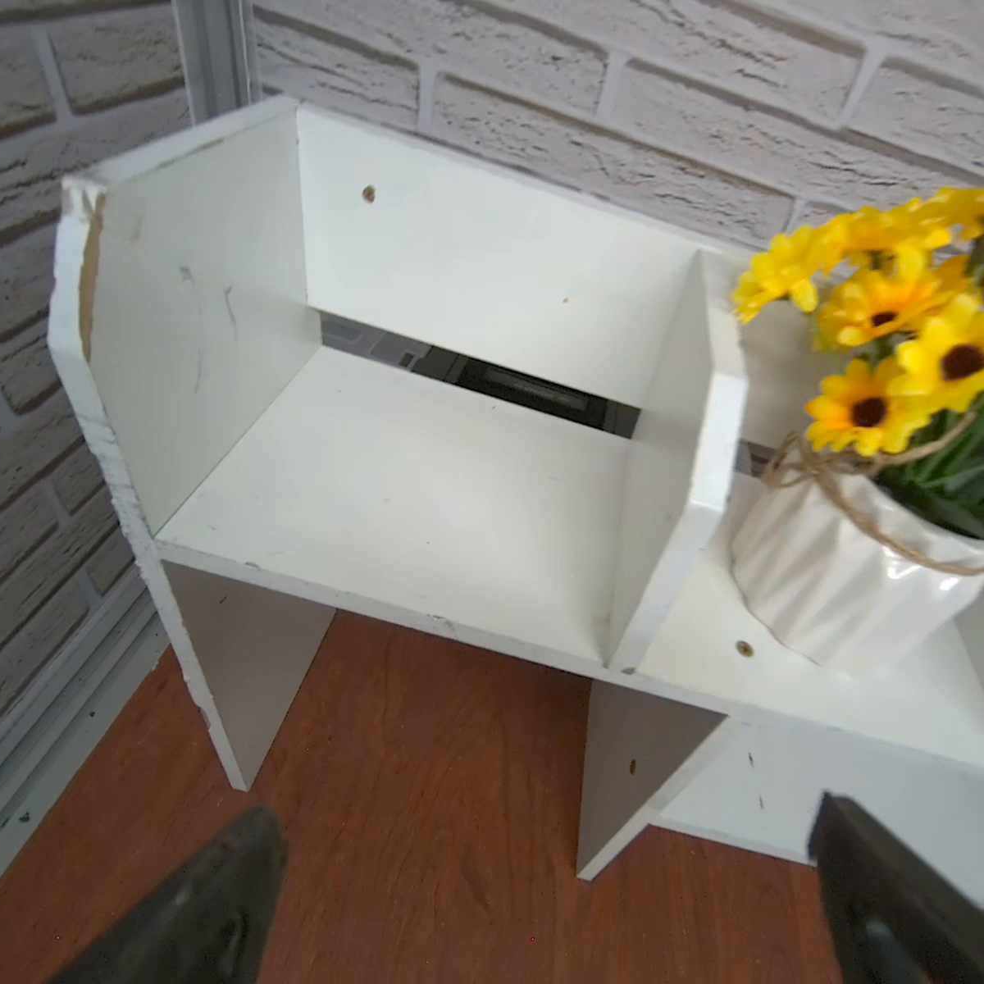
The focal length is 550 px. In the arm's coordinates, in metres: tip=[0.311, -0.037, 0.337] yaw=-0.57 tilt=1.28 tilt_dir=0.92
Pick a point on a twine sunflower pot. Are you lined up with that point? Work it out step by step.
Twine sunflower pot: pixel (851, 576)
Where the gripper would land if lowered straight down: (475, 922)
Error right in the picture ≈ 0.131 m
Error up in the picture ≈ 0.104 m
Picture right, in the arm's axes = (cos(yaw), sin(yaw)) = (cos(-0.57), sin(-0.57)) = (0.842, -0.540)
Picture up, in the arm's axes = (-sin(yaw), cos(yaw)) = (0.540, 0.842)
Move = error right * picture right + error up * picture up = 0.131 * (0.842, -0.540) + 0.104 * (0.540, 0.842) = (0.166, 0.017) m
Goal = tip + move = (0.311, -0.037) + (0.166, 0.017) = (0.477, -0.020) m
Distance to move = sqrt(0.166^2 + 0.017^2) = 0.167 m
Lined up (within 0.02 m)? 0.167 >= 0.02, so no
